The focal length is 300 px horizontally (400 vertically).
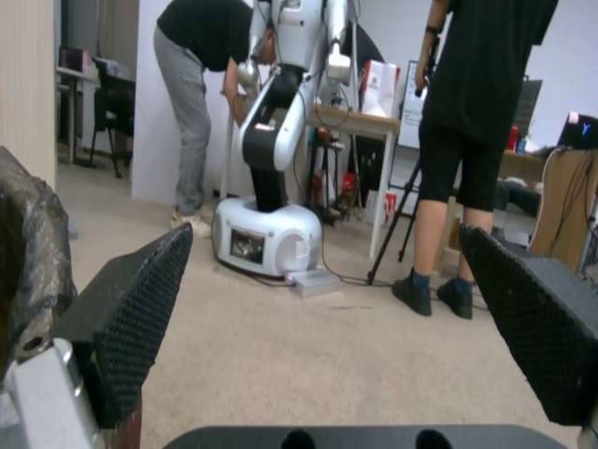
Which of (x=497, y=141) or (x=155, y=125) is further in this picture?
(x=155, y=125)

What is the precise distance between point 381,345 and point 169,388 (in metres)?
0.66

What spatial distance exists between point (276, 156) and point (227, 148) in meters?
1.11

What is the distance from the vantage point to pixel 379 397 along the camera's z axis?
786 millimetres

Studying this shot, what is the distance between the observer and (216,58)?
1.59m

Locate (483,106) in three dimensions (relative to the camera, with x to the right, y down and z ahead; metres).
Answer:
(0.711, -0.341, 1.172)

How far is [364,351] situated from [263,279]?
521mm

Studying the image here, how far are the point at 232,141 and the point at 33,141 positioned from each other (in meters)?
1.32

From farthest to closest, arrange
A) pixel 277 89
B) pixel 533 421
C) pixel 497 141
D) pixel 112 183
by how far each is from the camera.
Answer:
pixel 112 183 → pixel 277 89 → pixel 497 141 → pixel 533 421

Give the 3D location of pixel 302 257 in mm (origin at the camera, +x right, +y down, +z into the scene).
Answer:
(11, 112, 1352)

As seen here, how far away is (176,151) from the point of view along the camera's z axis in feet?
6.61

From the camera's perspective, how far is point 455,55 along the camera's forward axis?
3.874 ft

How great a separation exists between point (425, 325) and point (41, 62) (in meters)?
1.69

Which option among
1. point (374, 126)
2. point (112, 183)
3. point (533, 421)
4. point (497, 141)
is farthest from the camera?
point (112, 183)

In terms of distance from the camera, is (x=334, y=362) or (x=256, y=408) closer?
(x=256, y=408)

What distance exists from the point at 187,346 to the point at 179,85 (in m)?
1.09

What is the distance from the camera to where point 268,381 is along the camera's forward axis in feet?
2.50

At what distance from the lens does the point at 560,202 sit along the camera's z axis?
5.143 ft

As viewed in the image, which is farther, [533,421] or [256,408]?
[533,421]

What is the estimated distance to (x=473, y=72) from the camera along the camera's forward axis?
3.776ft

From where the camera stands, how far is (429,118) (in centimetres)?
124.7

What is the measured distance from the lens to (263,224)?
127.4 centimetres

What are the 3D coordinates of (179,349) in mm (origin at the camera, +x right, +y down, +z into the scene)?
(-322, 250, 807)
